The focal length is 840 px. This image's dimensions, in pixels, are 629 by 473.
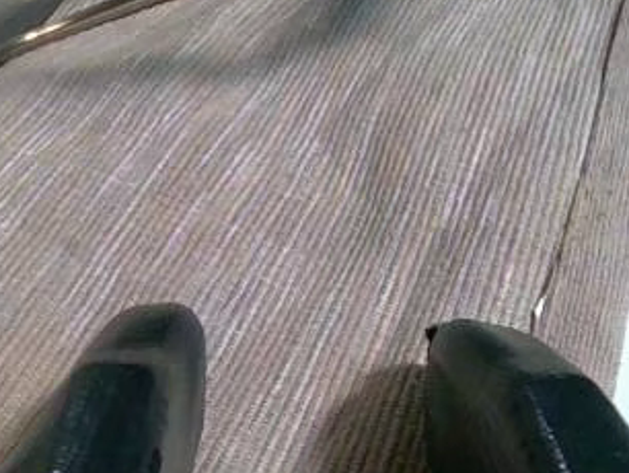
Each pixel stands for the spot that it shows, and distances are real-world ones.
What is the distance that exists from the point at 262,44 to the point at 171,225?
0.162ft

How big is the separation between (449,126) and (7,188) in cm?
7.5

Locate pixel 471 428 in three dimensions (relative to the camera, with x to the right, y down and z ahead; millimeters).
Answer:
(15, 18, 79)

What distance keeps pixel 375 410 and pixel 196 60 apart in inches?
3.27

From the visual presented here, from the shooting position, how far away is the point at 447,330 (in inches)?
3.80

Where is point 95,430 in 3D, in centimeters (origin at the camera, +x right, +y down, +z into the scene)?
(-1.8, 1.6, 6.7)

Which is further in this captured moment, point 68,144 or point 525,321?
point 68,144

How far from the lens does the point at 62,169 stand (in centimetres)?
13.9

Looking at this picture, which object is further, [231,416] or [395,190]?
[395,190]

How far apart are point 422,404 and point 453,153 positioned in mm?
51

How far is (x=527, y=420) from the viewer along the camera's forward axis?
0.07m

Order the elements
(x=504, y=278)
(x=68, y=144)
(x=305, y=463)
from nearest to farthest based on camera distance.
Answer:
(x=305, y=463) → (x=504, y=278) → (x=68, y=144)

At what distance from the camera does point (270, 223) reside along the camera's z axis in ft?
0.43

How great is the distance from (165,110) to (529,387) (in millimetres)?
95

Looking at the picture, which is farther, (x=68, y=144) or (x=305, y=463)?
(x=68, y=144)

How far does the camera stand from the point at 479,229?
126mm

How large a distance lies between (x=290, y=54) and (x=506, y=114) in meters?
0.04

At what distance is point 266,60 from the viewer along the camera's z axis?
0.16 meters

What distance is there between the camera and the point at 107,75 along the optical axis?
6.18 inches

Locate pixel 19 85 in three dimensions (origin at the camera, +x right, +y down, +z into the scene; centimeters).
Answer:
(-5.7, -2.9, 15.5)

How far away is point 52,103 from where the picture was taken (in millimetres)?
151

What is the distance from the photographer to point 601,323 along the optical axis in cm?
11.8

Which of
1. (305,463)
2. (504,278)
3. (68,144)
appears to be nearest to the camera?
(305,463)
